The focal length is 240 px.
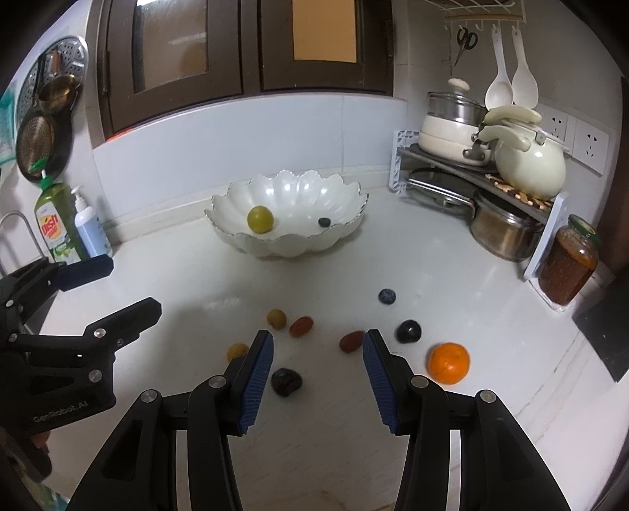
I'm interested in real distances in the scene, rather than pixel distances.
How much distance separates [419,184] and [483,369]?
0.381 meters

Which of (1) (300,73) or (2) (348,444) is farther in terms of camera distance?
(1) (300,73)

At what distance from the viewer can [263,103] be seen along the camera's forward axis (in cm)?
41.3

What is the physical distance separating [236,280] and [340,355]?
19.0cm

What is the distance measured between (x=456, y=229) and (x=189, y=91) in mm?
675

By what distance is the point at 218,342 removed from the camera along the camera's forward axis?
261 millimetres

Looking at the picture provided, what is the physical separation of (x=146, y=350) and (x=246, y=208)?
34.0cm

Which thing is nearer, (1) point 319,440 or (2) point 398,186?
(1) point 319,440

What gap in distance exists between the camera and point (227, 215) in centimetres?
43.7

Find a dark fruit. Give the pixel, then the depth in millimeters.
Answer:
(286, 382), 204 millimeters

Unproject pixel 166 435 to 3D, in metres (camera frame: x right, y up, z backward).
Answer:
(-0.050, -0.054, -0.054)

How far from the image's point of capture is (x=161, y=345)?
0.824 feet

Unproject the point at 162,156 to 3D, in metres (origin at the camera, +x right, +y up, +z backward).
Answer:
(-0.335, 0.247, -0.403)

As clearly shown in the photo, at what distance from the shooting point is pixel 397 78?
1.577ft

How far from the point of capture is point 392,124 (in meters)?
0.525

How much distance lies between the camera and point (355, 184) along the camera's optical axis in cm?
44.7

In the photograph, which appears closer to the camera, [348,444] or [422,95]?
[348,444]

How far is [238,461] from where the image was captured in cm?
15.8
